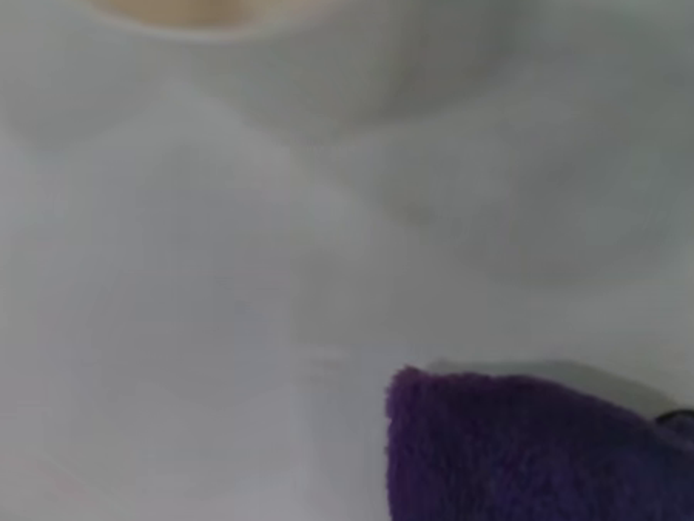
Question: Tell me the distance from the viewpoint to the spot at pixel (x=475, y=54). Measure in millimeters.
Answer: 221 millimeters

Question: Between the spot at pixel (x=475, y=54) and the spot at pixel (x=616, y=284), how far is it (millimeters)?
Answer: 62 millimeters

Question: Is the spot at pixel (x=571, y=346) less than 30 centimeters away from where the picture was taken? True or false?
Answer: true

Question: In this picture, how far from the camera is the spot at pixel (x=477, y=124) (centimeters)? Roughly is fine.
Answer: 22 centimeters

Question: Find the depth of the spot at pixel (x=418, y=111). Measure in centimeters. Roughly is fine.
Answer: 22 centimeters

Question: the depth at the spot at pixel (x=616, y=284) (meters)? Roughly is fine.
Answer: 0.21 meters

